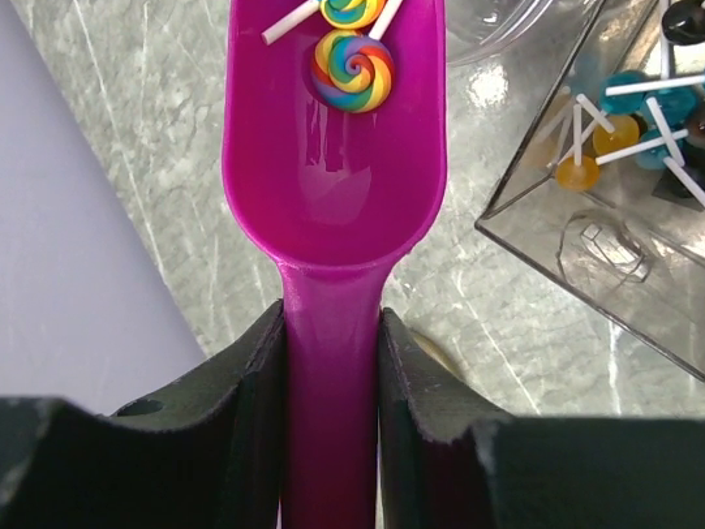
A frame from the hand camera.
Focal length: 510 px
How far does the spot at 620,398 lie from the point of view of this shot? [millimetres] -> About 229 millimetres from the camera.
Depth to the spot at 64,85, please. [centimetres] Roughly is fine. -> Looks like 42 centimetres.
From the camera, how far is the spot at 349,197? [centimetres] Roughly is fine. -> Roughly 15 centimetres from the viewpoint.
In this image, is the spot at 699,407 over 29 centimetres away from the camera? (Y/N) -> N
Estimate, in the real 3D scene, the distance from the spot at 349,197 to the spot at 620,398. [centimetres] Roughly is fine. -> Approximately 17 centimetres.
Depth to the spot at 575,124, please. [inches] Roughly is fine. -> 7 inches, roughly.
